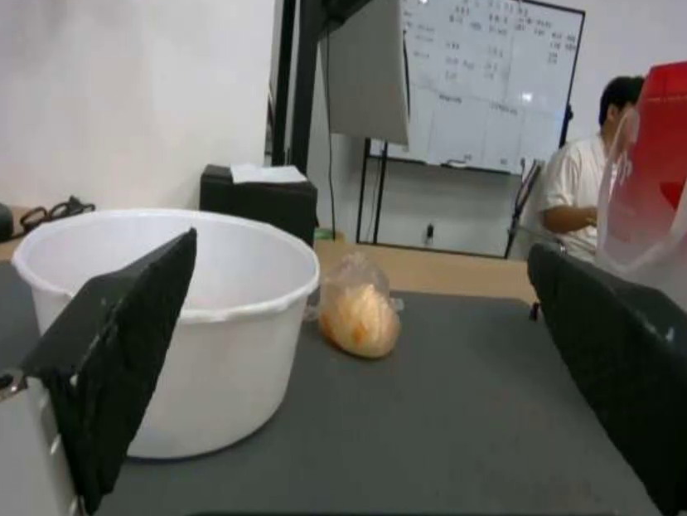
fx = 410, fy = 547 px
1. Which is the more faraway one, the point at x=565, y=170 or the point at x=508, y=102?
The point at x=508, y=102.
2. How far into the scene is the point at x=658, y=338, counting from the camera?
Approximately 0.082 metres.
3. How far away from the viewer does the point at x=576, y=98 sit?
Approximately 3.155 metres.
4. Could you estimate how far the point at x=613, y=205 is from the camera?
Approximately 0.479 metres.
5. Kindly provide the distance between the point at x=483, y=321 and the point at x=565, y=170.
Approximately 1.801 metres.
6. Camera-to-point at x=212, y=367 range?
Approximately 0.259 metres.
